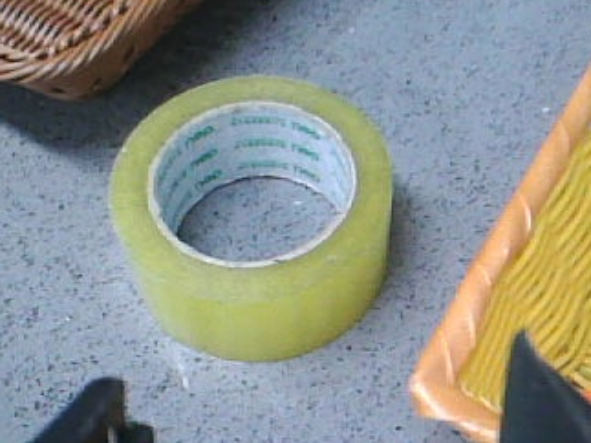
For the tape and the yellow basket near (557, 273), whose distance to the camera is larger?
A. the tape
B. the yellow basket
A.
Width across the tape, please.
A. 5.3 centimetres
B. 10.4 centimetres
B.
